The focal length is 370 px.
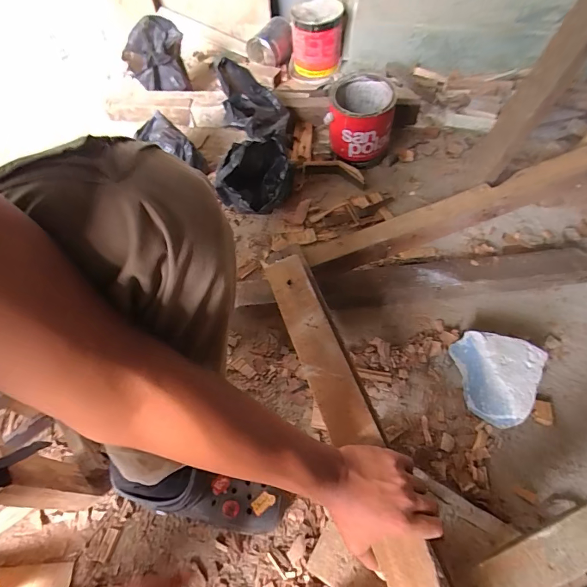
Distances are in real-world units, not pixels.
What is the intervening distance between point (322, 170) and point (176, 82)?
506 millimetres

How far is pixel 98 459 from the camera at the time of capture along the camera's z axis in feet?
1.880

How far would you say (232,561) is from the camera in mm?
507

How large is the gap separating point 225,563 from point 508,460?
17.51 inches

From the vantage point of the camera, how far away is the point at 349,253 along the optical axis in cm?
62.1

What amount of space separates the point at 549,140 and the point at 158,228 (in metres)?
1.166

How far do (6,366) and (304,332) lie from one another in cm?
37.1

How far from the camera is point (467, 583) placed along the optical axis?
400 millimetres

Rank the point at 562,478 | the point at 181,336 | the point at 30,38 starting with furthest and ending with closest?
the point at 30,38 → the point at 562,478 → the point at 181,336

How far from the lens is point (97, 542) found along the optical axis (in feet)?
1.715

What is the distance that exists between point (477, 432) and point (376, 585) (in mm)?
266

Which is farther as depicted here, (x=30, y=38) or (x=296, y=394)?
(x=30, y=38)

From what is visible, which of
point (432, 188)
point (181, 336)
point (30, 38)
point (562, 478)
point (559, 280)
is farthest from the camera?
point (30, 38)

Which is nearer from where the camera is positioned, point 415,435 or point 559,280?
point 415,435

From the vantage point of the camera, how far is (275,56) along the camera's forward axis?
1.150 m

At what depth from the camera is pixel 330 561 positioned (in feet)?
1.574

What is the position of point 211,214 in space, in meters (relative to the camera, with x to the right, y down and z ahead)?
(-0.055, -0.053, 0.244)

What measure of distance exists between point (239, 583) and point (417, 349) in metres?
0.442

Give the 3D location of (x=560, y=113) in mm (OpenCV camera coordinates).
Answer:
(728, -490, 994)

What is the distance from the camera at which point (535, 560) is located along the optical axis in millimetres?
388

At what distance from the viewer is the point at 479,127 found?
0.968 m

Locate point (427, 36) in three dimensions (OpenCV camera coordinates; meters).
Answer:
(0.403, -0.774, 1.099)

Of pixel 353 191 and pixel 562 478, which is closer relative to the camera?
pixel 562 478
